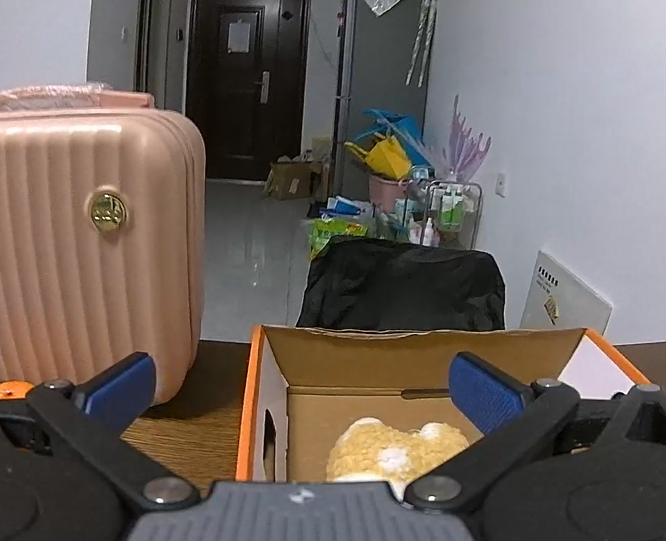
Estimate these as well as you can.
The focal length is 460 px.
<question>In this image, which is closer: point [439, 234] or point [580, 440]?</question>
<answer>point [580, 440]</answer>
<question>Looking at this photo, is point [547, 132] farther from the camera than point [588, 120]? (yes/no)</question>
<answer>yes</answer>
<question>depth of point [631, 198]
Measure in centimetres. Number only.</question>
<answer>95.9</answer>
<question>What's the camera's distance to point [18, 79]? Measure in centimetres. Number only.</question>
<answer>200.1</answer>
<question>What's the as-the-crow-flies distance from point [439, 234] to point [18, 79]? Measure in centimetres. Number only.</question>
<answer>240.9</answer>
<question>How far is point [304, 475] from where the picture was taken? Measure in centimetres. Number only.</question>
<answer>31.4</answer>
